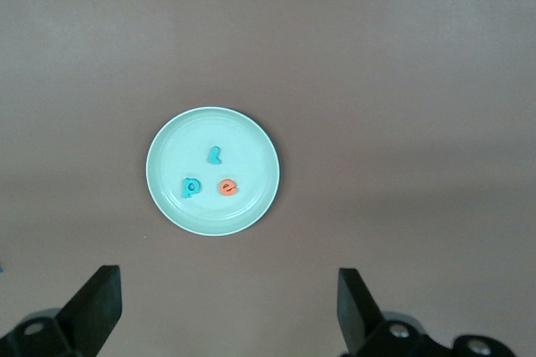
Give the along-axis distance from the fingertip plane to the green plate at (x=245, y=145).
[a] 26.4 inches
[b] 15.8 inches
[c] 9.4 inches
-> b
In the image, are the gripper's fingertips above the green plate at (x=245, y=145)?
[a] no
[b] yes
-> a
